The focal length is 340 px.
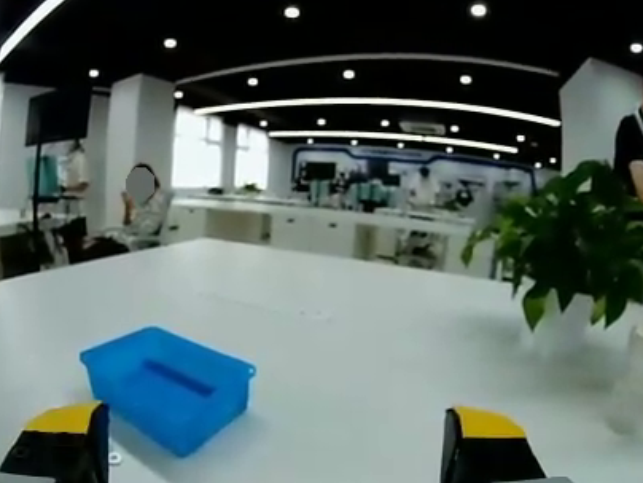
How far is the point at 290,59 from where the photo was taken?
3651mm

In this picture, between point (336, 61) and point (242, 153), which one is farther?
point (242, 153)

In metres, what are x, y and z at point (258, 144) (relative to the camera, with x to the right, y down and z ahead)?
(-1.028, -1.641, 5.425)

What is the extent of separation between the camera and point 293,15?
2402mm

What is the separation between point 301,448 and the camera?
0.915 ft

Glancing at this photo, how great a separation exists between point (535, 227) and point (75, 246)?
2765 millimetres

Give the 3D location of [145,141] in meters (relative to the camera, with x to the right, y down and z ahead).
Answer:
(-2.178, -1.294, 3.686)

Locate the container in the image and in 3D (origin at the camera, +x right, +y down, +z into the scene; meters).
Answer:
(171,386), at (-0.172, 0.172, 0.340)

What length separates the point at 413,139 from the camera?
16.798ft

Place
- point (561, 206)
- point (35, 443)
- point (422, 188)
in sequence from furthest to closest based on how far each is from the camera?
point (422, 188), point (561, 206), point (35, 443)

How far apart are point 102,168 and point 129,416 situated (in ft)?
16.236

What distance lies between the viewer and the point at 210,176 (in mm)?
5458

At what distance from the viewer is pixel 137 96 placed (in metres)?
3.447

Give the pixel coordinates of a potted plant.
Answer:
(573, 246)

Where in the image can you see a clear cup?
(640, 372)

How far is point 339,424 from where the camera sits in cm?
32.0

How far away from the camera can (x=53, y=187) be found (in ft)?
4.728

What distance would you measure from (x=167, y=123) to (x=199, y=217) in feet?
5.736

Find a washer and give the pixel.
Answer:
(113, 456)

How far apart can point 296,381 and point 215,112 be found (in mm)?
5546

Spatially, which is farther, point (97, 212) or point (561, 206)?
point (97, 212)
